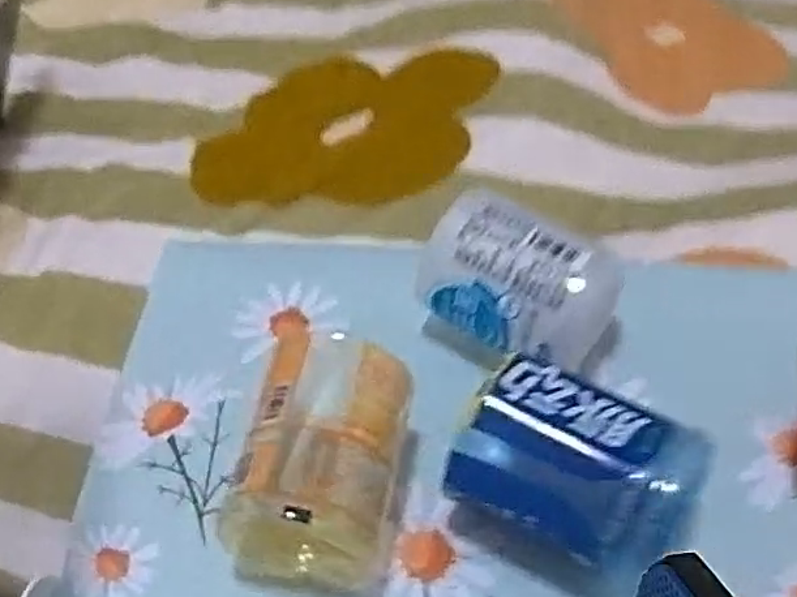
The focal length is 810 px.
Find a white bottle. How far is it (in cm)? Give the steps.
Pixel: (514, 283)
Opposite edges: (429, 241), (604, 330)
Size in the image = √((604 − 429)² + (330 − 241)²) = 196 px
Physical size ≈ 8.4 cm
Distance from the camera = focal length × physical size ÷ size in the image = 810 × 8.4 ÷ 196 = 34.7 cm
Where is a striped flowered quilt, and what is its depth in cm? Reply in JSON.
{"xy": [681, 59], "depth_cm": 79.5}
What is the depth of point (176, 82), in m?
0.864
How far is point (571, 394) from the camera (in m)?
0.274
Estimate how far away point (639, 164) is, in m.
0.675
